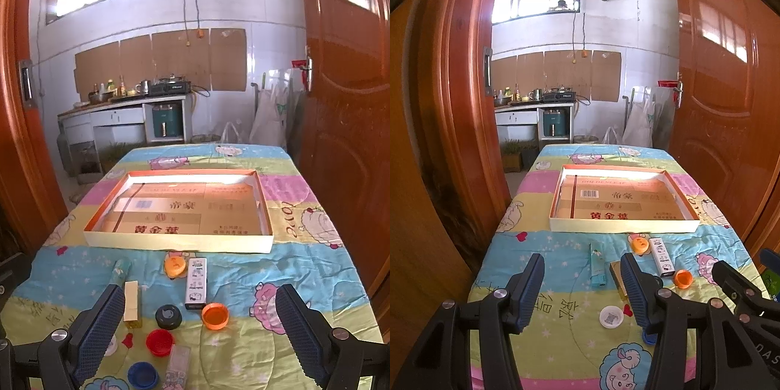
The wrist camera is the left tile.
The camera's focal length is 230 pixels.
Pixel (x=295, y=334) is less than 60 millimetres from camera, true?
A: No
B: Yes
A
How far into the scene is the teal lighter seen at (x=120, y=270), counting from the camera?
A: 147 millimetres
B: 1285 millimetres
C: 623 millimetres
D: 302 millimetres
D
Tell me whether the white lighter seen at (x=197, y=282) is closer to the camera than the floral lighter seen at (x=174, y=386).
A: No
B: Yes
A
Which sits closer to the camera, the shallow cardboard tray seen at (x=177, y=244) or the black cap seen at (x=168, y=316), in this frame?
A: the black cap
B: the shallow cardboard tray
A
how far away is the blue cap seen at (x=142, y=375) from the camera in this shot
A: 172 millimetres
B: 258 millimetres
A
How far into the scene is pixel (x=342, y=346), counting from the camera?
A: 254 millimetres
B: 117 millimetres
C: 54 millimetres
D: 25 millimetres
C
what is distance of pixel (x=210, y=268) to the camera
A: 606 millimetres
B: 300 millimetres
B
